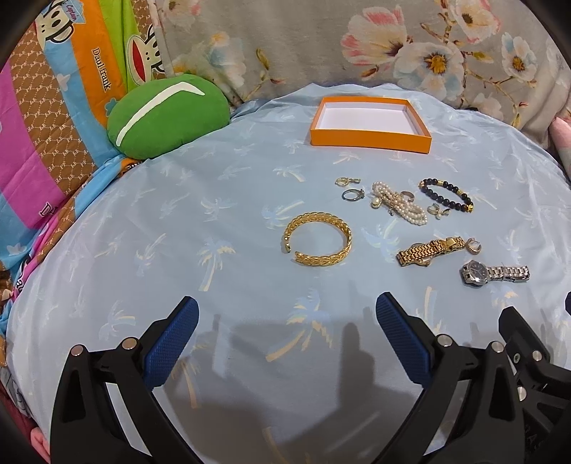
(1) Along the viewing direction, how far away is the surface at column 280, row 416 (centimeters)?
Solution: 9.3 centimeters
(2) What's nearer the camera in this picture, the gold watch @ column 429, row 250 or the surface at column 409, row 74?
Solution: The gold watch @ column 429, row 250
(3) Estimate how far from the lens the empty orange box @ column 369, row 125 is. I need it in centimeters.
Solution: 38.5 centimeters
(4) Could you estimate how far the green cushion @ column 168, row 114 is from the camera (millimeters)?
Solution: 446 millimeters
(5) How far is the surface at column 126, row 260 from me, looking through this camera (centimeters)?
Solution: 20.4 centimeters
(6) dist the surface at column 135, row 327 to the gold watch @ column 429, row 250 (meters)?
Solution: 0.259 meters
